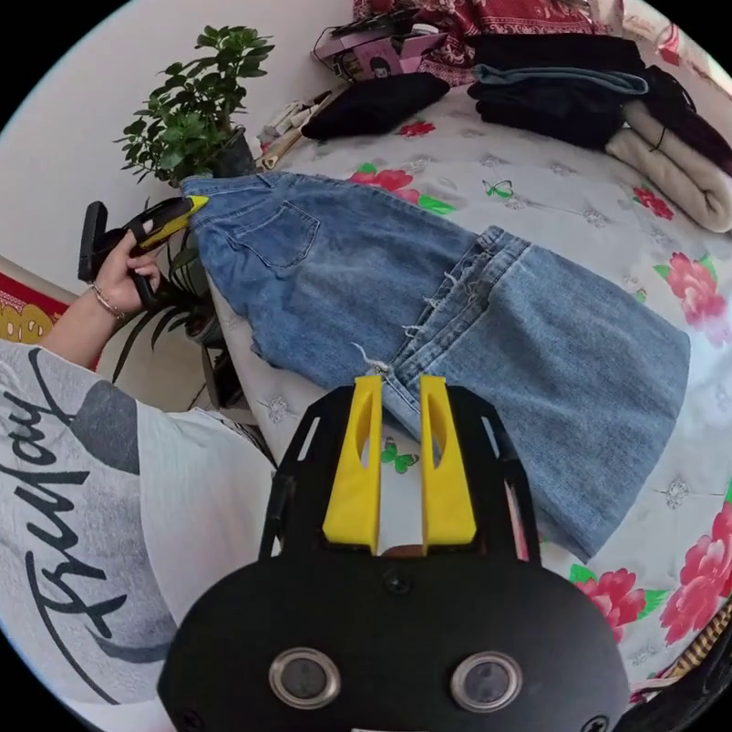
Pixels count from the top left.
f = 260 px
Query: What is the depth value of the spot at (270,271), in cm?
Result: 37.9 cm
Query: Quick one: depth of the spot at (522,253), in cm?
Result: 23.0 cm
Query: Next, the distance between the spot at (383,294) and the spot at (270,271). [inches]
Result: 7.9 in
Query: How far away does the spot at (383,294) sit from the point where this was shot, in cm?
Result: 29.8 cm
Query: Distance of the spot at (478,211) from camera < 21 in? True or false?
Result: true
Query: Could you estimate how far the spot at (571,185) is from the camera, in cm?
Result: 26.5 cm
